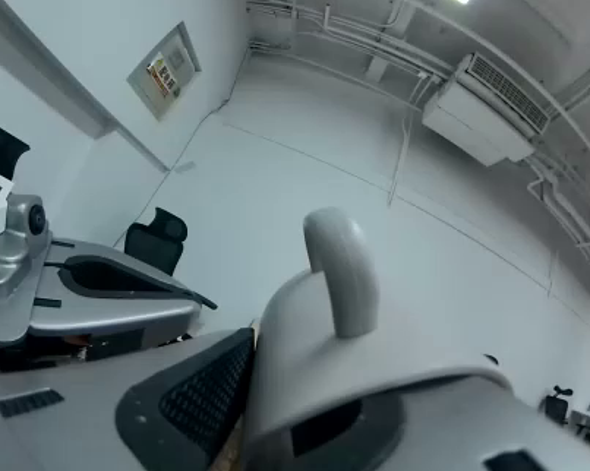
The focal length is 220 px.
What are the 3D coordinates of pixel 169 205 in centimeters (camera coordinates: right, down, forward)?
(-109.4, -25.9, 172.9)

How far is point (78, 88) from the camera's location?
26.73 inches

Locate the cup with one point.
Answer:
(375, 367)

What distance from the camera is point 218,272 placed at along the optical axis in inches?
66.93

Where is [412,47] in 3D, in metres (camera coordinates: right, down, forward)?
(1.032, -1.522, 1.418)

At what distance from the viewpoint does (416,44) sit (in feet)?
5.246

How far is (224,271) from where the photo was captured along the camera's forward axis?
5.595 feet

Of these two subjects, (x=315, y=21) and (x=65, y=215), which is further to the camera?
(x=315, y=21)

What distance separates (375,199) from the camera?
74.74 inches

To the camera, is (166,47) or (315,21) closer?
(166,47)

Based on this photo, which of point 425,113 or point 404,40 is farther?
point 425,113

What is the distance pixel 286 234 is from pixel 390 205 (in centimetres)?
94.9

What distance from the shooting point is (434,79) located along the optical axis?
1.587 metres

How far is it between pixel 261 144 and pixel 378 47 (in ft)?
4.518

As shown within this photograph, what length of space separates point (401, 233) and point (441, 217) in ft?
1.558

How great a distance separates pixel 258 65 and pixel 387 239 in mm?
2198

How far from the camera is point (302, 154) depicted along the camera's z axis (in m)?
1.897

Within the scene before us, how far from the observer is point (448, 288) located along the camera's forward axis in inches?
73.22
